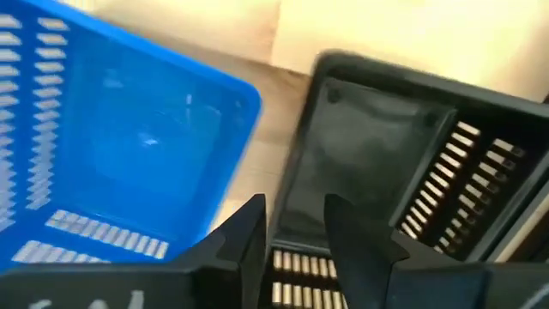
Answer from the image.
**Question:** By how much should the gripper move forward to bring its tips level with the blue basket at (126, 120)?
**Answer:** ~62 mm

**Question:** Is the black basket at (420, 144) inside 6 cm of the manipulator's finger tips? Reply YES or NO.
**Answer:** NO

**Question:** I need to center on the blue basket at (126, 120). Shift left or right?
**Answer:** Left

